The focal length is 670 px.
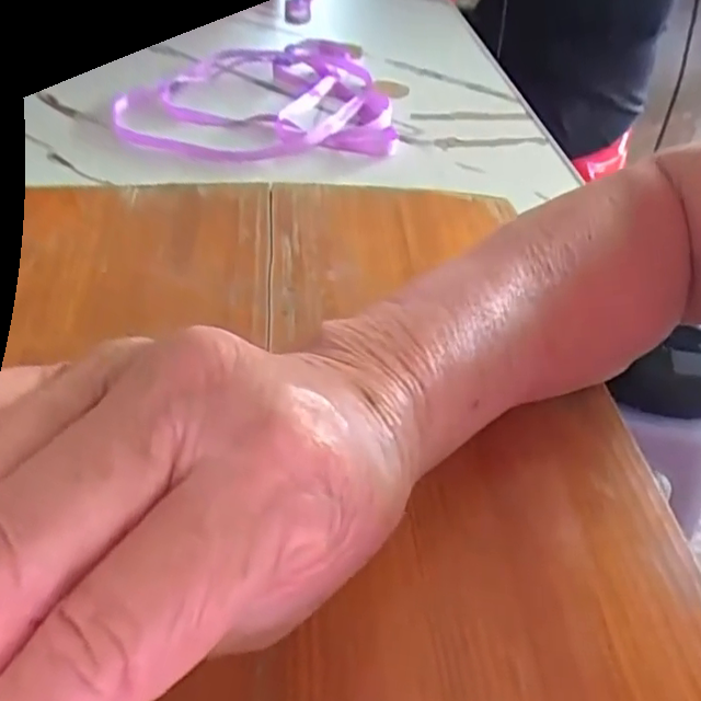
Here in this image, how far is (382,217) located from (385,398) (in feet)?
0.648

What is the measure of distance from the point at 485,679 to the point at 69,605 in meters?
0.132

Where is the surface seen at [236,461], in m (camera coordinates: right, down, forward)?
(-0.019, 0.019, 0.111)

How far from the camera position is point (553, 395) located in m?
0.265

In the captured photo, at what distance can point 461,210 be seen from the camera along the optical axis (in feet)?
1.218

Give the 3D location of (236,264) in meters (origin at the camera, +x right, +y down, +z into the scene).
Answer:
(-0.055, -0.042, 0.323)

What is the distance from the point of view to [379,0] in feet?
2.986

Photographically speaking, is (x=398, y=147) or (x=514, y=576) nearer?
(x=514, y=576)

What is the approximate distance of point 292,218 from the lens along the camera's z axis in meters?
0.348

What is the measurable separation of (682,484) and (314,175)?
26.80 inches

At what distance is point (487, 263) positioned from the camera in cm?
24.1

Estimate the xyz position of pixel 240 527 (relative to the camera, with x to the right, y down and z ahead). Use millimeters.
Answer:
(-18, 29, 108)

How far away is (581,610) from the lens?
0.208 metres

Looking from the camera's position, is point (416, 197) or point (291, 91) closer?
point (416, 197)

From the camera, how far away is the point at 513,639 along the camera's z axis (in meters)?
0.198

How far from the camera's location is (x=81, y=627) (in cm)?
9.8

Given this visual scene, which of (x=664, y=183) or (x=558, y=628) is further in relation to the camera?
(x=664, y=183)

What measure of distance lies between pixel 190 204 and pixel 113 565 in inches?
11.18

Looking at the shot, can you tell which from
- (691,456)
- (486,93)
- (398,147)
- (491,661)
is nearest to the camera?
(491,661)

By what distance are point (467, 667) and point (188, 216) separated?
255 mm

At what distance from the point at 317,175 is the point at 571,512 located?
13.49 inches

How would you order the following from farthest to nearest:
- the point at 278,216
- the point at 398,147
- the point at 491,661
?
the point at 398,147, the point at 278,216, the point at 491,661

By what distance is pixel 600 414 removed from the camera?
268 mm
